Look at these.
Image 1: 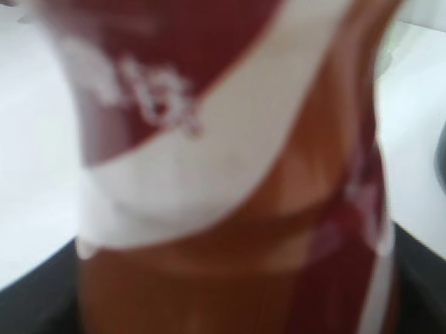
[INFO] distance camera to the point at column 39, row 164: 11.4 in
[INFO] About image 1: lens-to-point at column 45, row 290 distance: 3.1 in
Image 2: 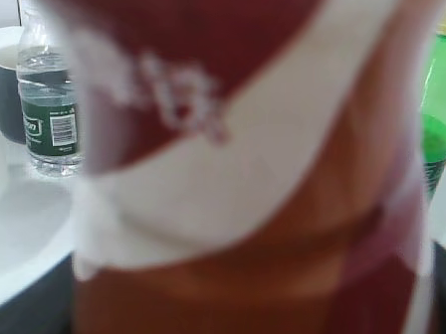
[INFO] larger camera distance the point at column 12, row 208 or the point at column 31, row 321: the point at column 12, row 208
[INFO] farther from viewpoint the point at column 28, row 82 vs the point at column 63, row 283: the point at column 28, row 82
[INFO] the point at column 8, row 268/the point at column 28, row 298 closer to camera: the point at column 28, row 298
